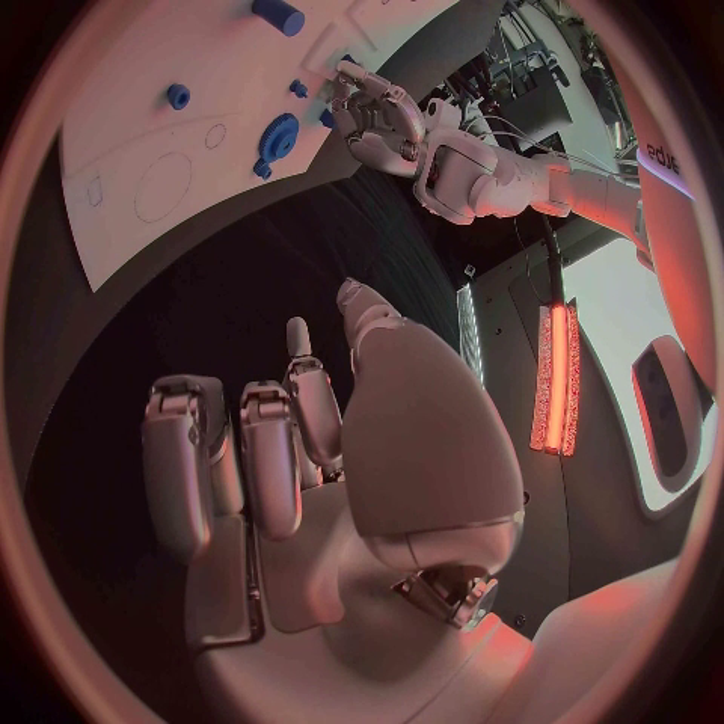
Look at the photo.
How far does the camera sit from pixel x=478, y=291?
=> 7.8 feet
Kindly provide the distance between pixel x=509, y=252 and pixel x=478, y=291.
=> 2.1 feet
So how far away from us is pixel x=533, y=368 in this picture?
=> 4.3 feet
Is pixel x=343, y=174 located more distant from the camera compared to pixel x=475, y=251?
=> no
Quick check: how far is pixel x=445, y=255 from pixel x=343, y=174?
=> 8.3 feet
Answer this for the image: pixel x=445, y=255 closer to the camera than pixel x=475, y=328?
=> no
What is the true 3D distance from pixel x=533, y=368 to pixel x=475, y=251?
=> 5.5 feet
